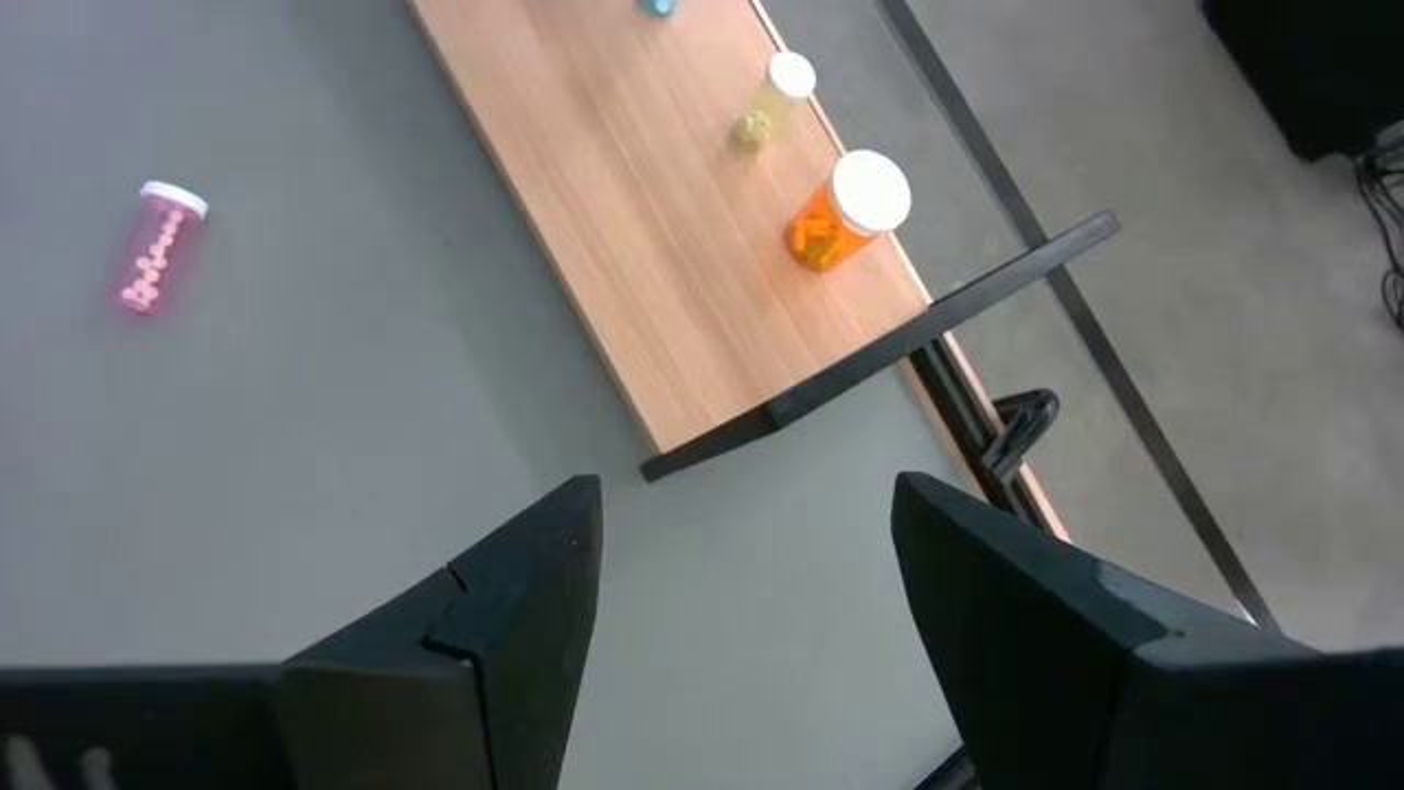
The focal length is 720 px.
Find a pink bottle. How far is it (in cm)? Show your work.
Location: (172, 207)
Edge pixels: (138, 309), (178, 187)
Span in the image = √((178 − 138)² + (309 − 187)²) = 128 px
Physical span ≈ 6.3 cm
Distance from the camera = focal length × physical span ÷ span in the image = 720 × 6.3 ÷ 128 = 35.4 cm
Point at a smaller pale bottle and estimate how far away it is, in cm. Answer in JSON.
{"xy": [786, 86], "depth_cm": 36.8}
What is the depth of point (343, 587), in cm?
34.9
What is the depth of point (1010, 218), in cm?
162.1
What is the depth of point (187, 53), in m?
0.384
